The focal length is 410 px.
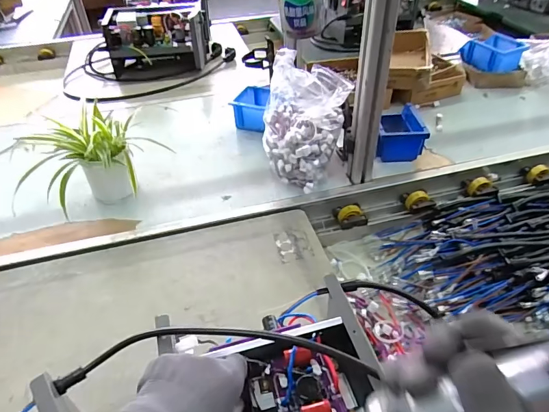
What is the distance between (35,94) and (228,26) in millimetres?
734

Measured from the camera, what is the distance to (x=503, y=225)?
0.759 metres

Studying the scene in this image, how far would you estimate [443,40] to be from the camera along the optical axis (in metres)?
1.378

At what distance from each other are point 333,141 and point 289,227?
0.183 metres

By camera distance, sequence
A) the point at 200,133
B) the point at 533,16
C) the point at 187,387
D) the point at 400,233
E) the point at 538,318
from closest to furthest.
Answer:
the point at 187,387 → the point at 538,318 → the point at 400,233 → the point at 200,133 → the point at 533,16

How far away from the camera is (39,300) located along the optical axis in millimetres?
638

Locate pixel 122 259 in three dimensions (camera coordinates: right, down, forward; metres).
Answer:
(-0.259, 0.090, 0.694)

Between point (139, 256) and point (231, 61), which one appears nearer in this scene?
point (139, 256)

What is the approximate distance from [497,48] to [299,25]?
80.0 cm

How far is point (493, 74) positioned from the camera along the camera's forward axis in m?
1.098

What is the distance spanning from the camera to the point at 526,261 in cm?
69.7

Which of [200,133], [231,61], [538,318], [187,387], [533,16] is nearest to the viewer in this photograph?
[187,387]

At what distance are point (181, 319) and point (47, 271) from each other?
0.257 metres

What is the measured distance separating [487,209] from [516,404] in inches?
26.69

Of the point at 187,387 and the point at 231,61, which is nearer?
the point at 187,387

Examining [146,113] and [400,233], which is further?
[146,113]

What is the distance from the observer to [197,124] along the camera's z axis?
106.6cm

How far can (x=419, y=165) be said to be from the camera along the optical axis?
85.7 centimetres

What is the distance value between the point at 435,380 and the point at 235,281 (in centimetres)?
45.5

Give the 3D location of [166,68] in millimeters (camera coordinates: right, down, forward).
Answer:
(-334, -423, 1258)

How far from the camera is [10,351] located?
0.581 meters

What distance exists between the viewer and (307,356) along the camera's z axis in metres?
0.410

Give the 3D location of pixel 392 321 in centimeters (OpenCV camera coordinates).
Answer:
(19.4, 18.9, 66.9)
